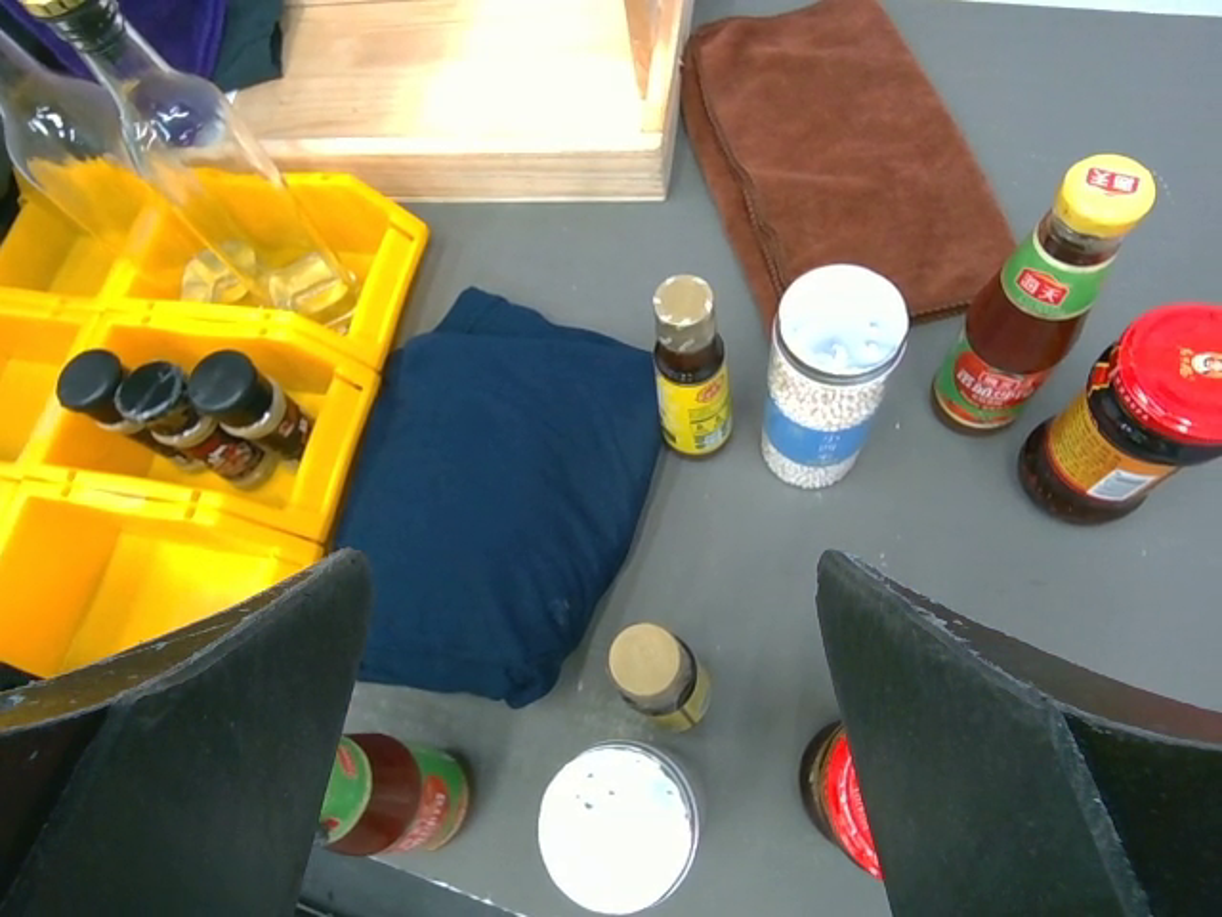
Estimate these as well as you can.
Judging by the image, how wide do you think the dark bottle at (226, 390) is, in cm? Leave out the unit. 3.9
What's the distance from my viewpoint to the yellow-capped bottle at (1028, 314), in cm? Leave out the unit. 34.4
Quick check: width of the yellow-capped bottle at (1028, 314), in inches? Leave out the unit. 1.8
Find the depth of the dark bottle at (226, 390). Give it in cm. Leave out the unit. 41.6
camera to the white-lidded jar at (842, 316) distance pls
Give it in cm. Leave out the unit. 33.1
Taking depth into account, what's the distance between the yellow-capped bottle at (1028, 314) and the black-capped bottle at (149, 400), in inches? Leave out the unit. 18.2
